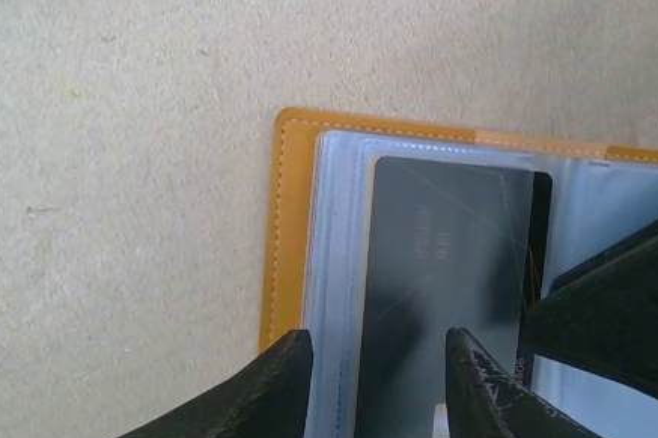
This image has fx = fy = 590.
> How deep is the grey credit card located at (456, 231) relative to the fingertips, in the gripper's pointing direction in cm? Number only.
4.2
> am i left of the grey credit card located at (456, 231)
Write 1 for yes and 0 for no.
1
